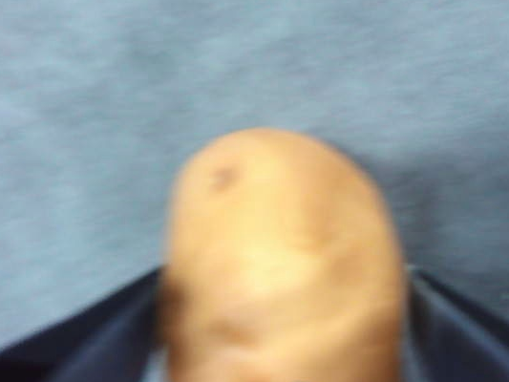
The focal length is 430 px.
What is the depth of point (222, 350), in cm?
9.1
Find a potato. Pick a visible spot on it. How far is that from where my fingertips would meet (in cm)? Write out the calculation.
Where the fingertips would meet: at (292, 275), depth ≈ 13.4 cm
Potato: at (282, 286), depth ≈ 9.0 cm
Forward = object depth - fingertip depth = 9.0 - 13.4 = -4.4 cm
Right of the fingertips ≈ -0.2 cm
Down from the fingertips ≈ -0.6 cm
Distance = √(forward² + right² + down²) = √((-4.4)² + (-0.2)² + (-0.6)²) = 4.4 cm
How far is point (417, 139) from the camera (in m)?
0.139
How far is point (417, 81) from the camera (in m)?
0.142
